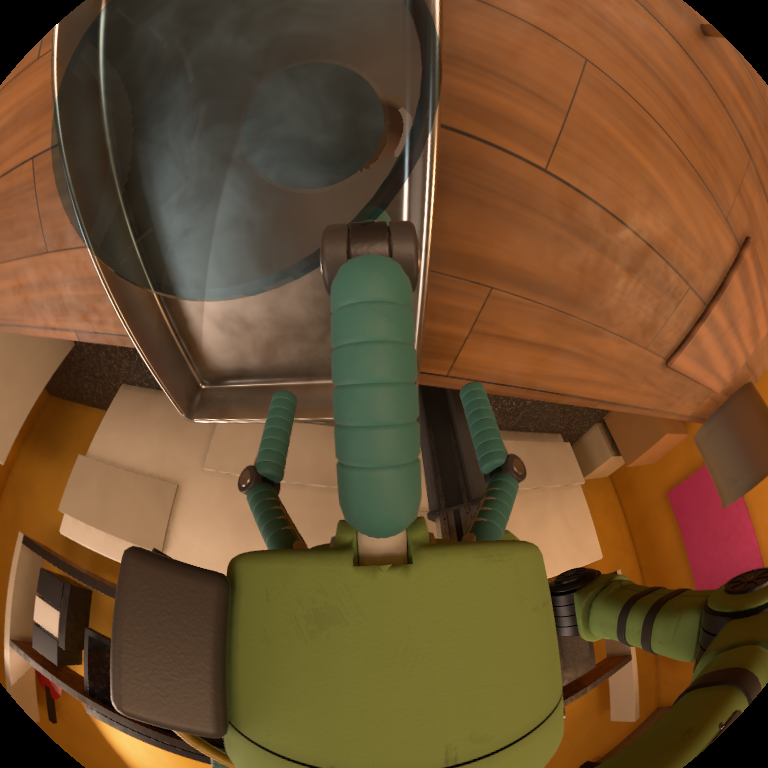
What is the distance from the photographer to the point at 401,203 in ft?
0.610

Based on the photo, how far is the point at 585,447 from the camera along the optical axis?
215.8 centimetres

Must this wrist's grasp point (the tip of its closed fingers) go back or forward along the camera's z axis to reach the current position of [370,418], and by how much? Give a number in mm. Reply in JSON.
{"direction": "back", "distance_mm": 92}

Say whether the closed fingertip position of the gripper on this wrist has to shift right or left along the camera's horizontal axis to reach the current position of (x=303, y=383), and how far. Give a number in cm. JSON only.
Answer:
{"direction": "left", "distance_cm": 8.5}

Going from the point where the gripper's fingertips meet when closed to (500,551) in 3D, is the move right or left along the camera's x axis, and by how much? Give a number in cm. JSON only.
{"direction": "right", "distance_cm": 2.3}

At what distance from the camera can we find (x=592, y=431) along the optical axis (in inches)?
82.99

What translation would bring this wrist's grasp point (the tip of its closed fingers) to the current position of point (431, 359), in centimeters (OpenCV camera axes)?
(5.5, -1.1, 18.2)

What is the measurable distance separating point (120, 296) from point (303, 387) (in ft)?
0.694

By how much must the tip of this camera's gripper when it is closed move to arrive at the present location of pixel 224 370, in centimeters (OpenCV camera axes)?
(-17.7, 0.0, 16.6)

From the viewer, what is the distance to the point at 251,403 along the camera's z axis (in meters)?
0.297

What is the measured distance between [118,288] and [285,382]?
0.203 meters

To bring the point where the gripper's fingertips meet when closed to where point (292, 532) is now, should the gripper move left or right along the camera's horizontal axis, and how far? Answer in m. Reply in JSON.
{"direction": "left", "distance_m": 0.029}

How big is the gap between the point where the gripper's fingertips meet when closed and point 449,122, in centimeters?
17.6

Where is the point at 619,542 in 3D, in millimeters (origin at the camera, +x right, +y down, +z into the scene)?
(2320, 1561, 1925)

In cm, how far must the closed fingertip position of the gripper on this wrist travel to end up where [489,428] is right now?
6.3

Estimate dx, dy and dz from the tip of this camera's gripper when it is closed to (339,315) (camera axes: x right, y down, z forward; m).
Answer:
(-0.003, 0.005, -0.089)

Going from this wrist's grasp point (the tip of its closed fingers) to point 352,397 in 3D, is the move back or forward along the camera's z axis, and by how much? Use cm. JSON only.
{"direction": "back", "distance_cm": 9.1}

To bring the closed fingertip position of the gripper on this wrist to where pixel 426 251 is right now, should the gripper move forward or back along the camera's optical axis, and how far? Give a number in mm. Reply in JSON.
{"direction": "forward", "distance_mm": 33}

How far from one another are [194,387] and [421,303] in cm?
27.6

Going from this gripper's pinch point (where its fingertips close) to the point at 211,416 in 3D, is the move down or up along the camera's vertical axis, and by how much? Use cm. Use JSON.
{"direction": "down", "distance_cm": 5.1}
